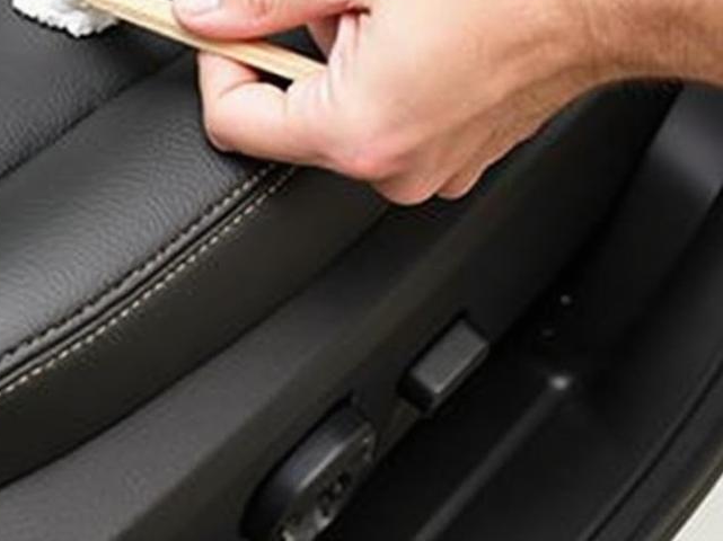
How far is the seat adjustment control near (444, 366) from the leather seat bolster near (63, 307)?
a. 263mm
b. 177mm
a
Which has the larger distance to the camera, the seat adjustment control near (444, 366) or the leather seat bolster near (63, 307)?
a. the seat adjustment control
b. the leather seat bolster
a
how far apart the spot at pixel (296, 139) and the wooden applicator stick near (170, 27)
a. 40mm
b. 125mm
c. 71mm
c
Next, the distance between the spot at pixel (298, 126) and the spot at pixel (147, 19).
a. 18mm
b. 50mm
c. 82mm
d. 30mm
c
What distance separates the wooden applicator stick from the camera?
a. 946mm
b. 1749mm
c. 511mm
a
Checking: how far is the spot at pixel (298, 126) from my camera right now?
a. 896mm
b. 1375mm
a
